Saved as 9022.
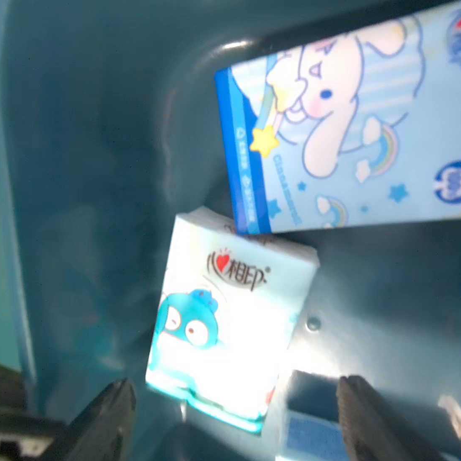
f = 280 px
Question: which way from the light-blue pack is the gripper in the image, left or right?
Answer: left

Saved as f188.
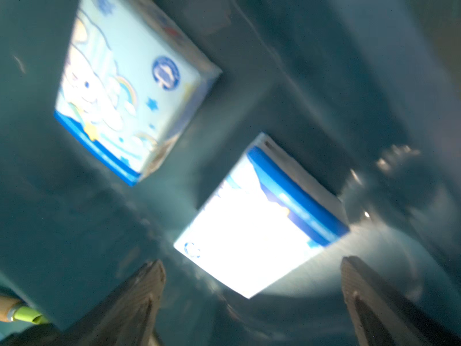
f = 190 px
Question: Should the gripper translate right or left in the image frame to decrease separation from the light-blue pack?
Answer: left

